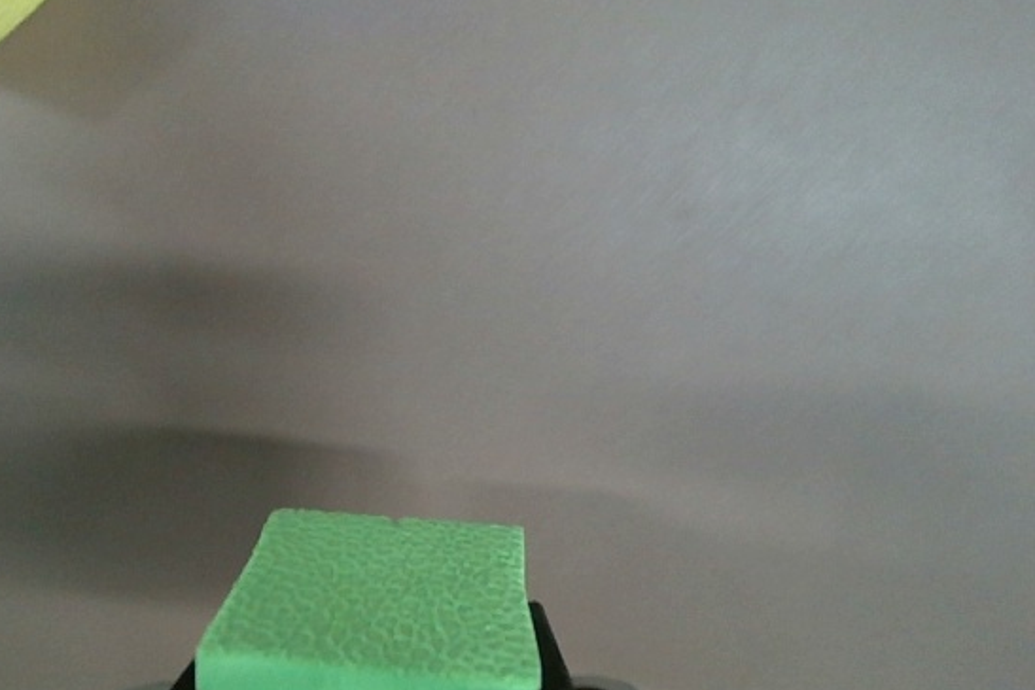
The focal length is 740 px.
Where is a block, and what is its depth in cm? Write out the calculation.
Location: (368, 656)
Edge pixels: (195, 663), (538, 663)
Apparent size = 538 - 195 = 343 px
Actual size ≈ 5.7 cm
Depth = focal length * actual size / apparent size = 740 * 5.7 / 343 = 12.3 cm
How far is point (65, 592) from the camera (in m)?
0.289
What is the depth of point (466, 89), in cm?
25.5
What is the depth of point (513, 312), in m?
0.268
